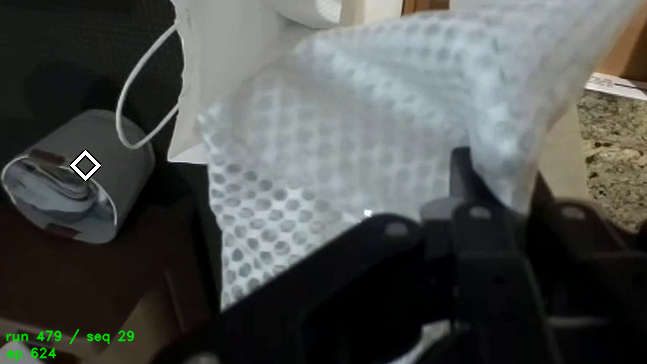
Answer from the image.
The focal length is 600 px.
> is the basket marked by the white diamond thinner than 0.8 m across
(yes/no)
Yes
